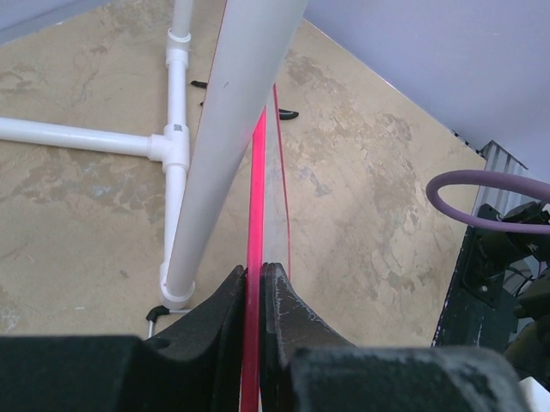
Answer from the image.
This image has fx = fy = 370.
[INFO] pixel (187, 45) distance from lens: 22 inches
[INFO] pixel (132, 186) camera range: 18 inches
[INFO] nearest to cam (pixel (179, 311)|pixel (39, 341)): pixel (39, 341)
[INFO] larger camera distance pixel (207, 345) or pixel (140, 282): pixel (140, 282)
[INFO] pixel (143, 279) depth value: 16 inches
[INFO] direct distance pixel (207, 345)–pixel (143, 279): 14 inches
